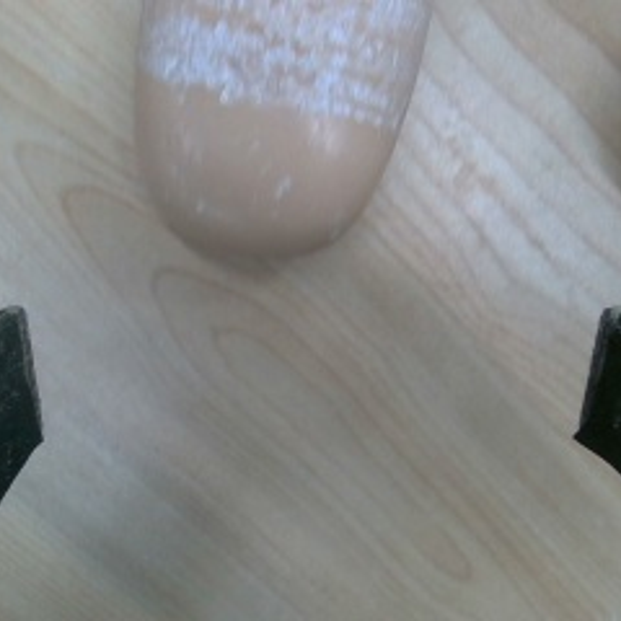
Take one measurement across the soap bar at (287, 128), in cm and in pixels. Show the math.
Physical span ~ 5.3 cm
Endpoints: (138, 128), (399, 128)
Apparent span = 399 - 138 = 261 px
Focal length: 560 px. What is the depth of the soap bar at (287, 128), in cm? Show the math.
Distance from the camera = focal length * physical span / apparent span = 560 * 5.3 / 261 = 11.4 cm
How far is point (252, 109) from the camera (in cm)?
10.5
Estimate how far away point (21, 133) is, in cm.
13.6
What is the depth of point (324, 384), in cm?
15.1
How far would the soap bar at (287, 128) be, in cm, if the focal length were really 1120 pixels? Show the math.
Distance from the camera = focal length * physical span / apparent span = 1120 * 5.3 / 261 = 22.7 cm
